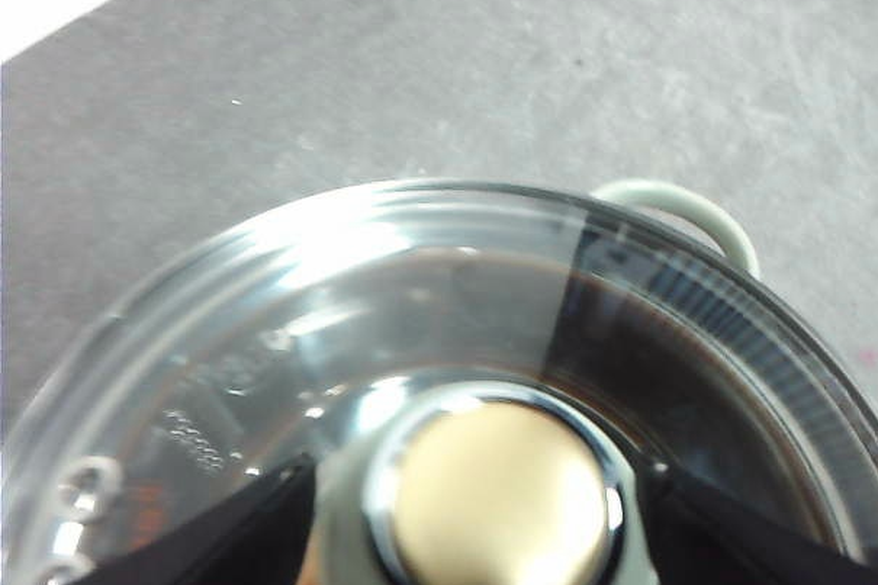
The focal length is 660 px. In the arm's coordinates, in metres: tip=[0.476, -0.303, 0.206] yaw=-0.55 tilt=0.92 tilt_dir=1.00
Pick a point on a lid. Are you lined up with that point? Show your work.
Lid: pixel (317, 331)
Spot straight below the gripper: (474, 472)
Gap right in the picture ≈ -0.051 m
Gap up in the picture ≈ 0.070 m
Picture right, in the arm's axes = (cos(yaw), sin(yaw)) = (cos(-0.55), sin(-0.55)) = (0.853, -0.523)
Picture up, in the arm's axes = (-sin(yaw), cos(yaw)) = (0.523, 0.853)
Move = gap right * picture right + gap up * picture up = -0.051 * (0.853, -0.523) + 0.070 * (0.523, 0.853) = (-0.007, 0.086) m
Target = tip + move = (0.476, -0.303) + (-0.007, 0.086) = (0.469, -0.217) m
Length of the move = sqrt((-0.007)^2 + 0.086^2) = 0.086 m
Lined up (within 0.02 m)? 0.086 >= 0.02, so no
